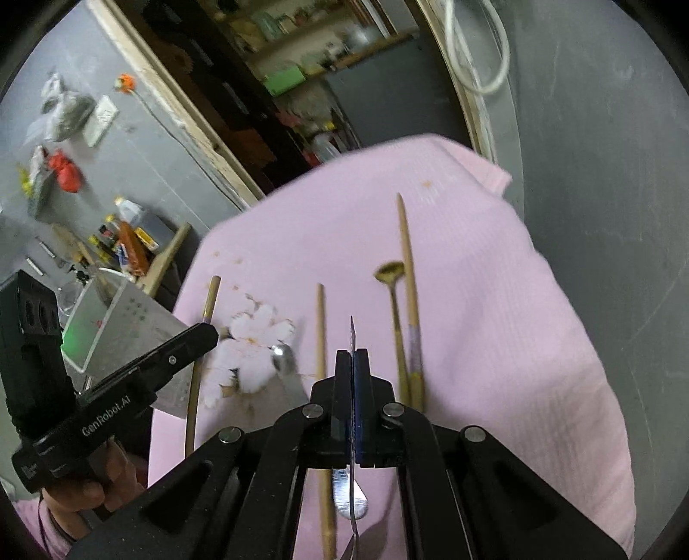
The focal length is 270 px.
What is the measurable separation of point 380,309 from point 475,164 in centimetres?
32.9

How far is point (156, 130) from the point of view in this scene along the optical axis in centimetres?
49.4

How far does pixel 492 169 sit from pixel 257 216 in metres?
0.40

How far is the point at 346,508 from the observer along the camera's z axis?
0.410ft

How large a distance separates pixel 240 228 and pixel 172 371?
32.5cm

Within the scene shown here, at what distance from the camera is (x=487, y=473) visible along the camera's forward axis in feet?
0.16

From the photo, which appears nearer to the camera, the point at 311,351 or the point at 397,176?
the point at 311,351

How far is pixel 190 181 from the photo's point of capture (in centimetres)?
63.9

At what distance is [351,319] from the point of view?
198mm

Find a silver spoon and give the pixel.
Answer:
(352, 340)

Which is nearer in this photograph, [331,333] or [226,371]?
[331,333]

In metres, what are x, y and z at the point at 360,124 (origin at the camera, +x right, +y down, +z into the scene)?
(0.054, -0.639, 0.874)

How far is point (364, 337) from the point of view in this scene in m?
0.20

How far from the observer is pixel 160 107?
449 millimetres

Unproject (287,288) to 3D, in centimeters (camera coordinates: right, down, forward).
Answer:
(-6.2, -0.3, 27.5)

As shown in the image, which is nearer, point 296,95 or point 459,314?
point 459,314

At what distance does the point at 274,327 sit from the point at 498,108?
2.532 feet

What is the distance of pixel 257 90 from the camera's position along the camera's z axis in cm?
110.1
